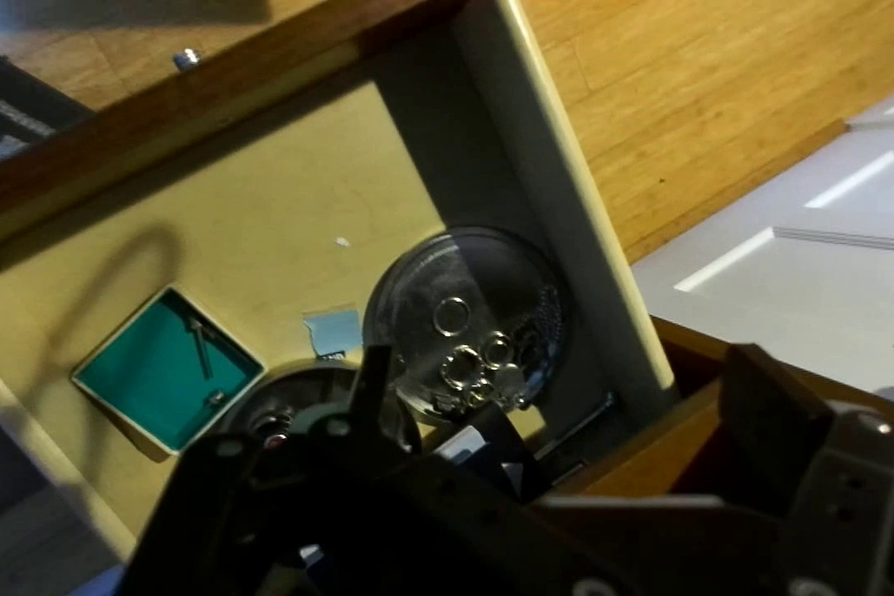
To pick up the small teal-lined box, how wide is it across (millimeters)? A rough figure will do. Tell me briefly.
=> 72 millimeters, roughly.
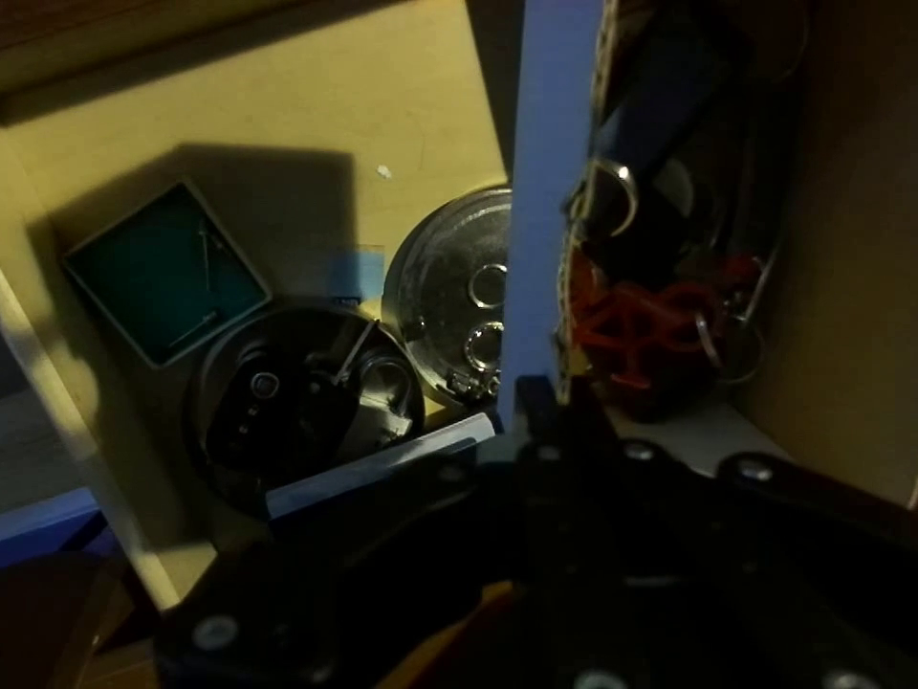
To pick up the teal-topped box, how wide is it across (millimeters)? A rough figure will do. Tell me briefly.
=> 71 millimeters, roughly.
